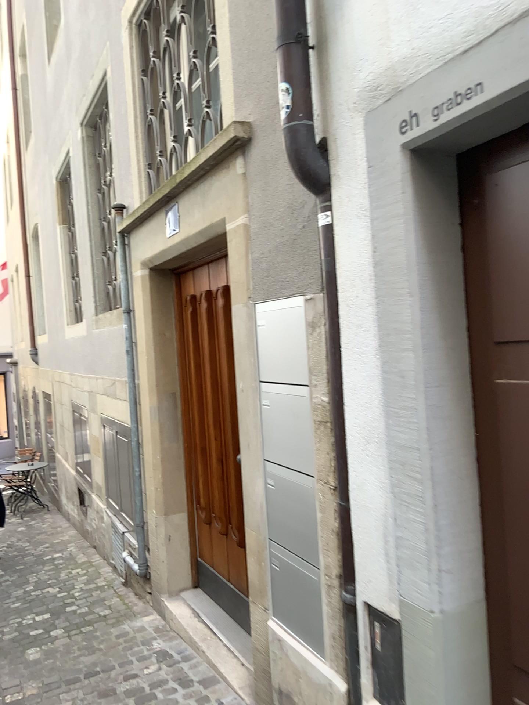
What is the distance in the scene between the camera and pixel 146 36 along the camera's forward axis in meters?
3.69

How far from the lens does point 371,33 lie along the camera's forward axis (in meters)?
1.55

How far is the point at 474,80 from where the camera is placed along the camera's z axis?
127 cm

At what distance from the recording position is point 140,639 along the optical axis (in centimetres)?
356

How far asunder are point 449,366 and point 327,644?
1.08 meters

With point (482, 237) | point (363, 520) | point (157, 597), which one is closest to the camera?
point (482, 237)

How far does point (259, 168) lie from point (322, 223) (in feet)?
1.85

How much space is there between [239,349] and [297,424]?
19.7 inches

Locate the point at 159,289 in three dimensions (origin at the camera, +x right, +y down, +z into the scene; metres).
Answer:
(-0.68, -0.40, 3.81)

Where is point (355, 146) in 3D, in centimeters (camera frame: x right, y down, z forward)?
(25, -57, 166)

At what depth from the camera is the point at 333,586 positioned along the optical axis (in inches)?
76.5

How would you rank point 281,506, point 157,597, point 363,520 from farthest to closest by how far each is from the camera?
point 157,597 > point 281,506 > point 363,520

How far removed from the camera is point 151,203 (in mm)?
3396

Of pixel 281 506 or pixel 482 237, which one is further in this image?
pixel 281 506

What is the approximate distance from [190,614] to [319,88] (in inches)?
118

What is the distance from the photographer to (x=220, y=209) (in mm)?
2598

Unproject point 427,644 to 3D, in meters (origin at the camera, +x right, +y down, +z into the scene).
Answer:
(0.42, 0.77, 1.54)

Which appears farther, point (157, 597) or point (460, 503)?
point (157, 597)

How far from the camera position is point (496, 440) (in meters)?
1.50

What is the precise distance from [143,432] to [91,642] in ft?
4.26

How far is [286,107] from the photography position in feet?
5.82

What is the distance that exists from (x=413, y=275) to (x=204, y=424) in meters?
2.30

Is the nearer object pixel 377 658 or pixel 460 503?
pixel 460 503
